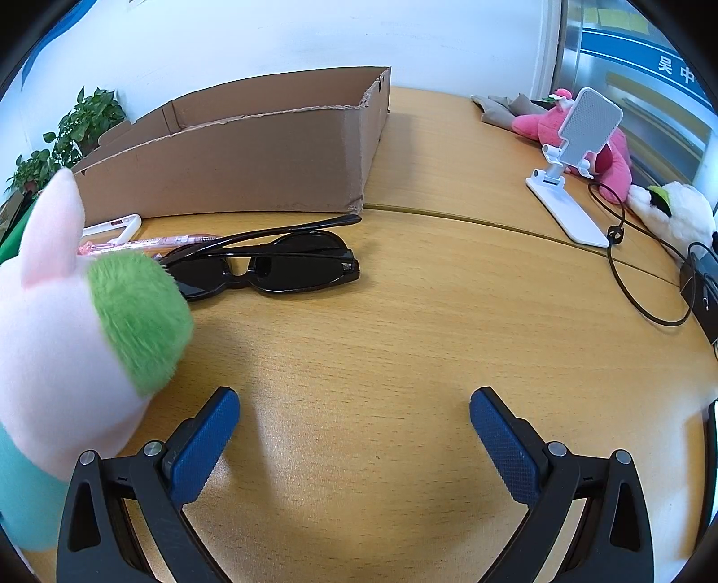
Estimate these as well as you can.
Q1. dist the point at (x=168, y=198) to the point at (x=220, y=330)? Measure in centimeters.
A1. 14.8

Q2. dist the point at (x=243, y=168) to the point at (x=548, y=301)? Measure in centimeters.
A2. 22.4

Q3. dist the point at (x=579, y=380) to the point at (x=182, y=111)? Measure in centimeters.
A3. 66.3

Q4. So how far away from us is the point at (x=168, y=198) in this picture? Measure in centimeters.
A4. 18.5

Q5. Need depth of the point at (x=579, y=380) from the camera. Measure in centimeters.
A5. 11.4

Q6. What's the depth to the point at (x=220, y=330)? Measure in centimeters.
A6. 13.7

